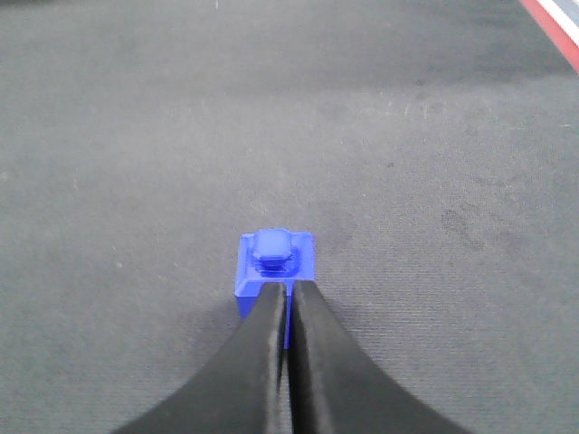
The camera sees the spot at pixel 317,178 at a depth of 420 millimeters.
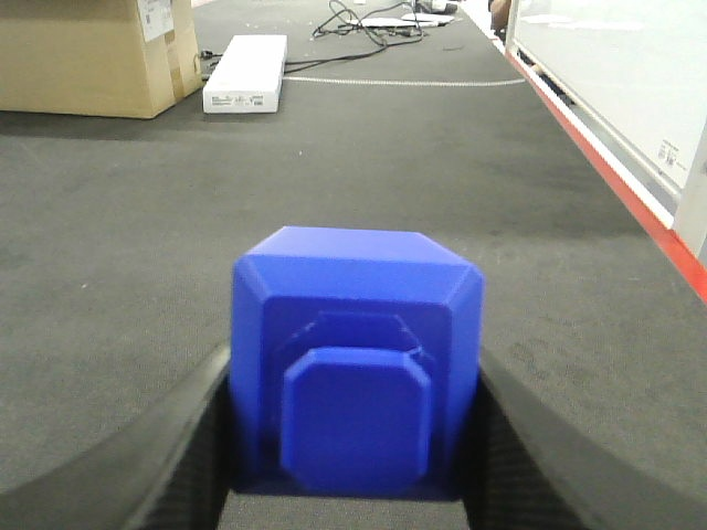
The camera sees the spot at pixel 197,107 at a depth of 1094 millimeters.
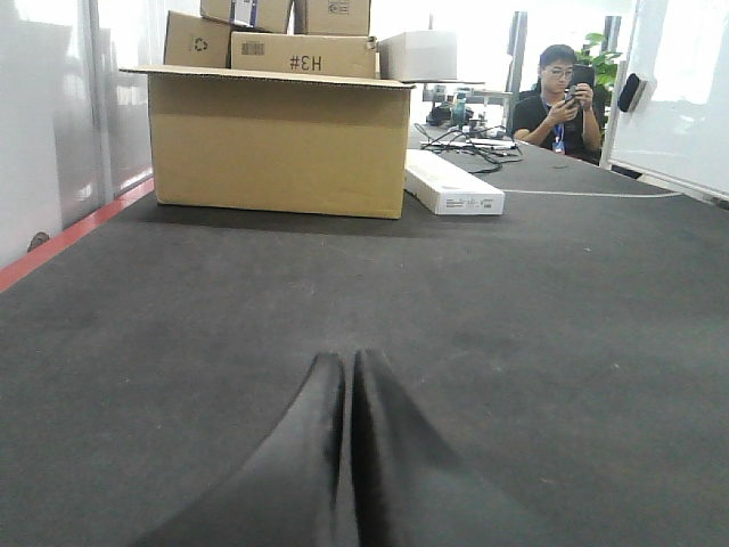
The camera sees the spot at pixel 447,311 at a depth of 645 millimeters.
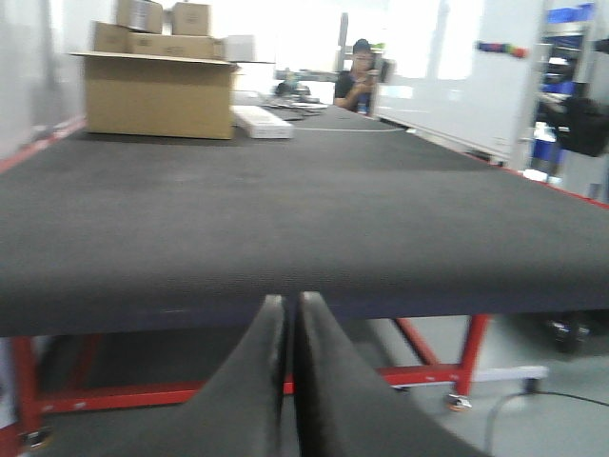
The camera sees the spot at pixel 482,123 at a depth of 1625 millimeters.
